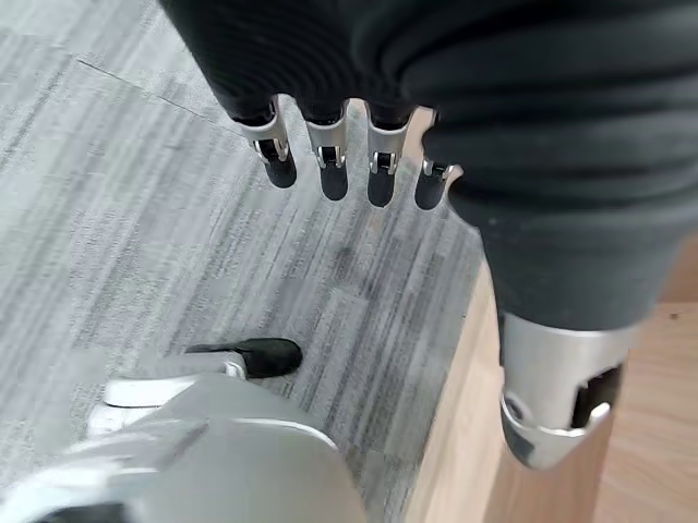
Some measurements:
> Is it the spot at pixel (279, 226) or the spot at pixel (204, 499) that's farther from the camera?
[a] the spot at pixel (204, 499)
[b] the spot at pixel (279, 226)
[b] the spot at pixel (279, 226)
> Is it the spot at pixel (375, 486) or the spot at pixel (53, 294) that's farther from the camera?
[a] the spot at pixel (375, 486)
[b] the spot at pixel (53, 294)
[a] the spot at pixel (375, 486)
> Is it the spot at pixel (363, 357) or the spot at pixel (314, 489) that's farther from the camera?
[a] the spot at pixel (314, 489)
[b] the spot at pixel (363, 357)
[b] the spot at pixel (363, 357)
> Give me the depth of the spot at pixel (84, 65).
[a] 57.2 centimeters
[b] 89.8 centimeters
[a] 57.2 centimeters
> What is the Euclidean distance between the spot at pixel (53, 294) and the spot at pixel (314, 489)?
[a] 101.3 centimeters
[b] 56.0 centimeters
[b] 56.0 centimeters
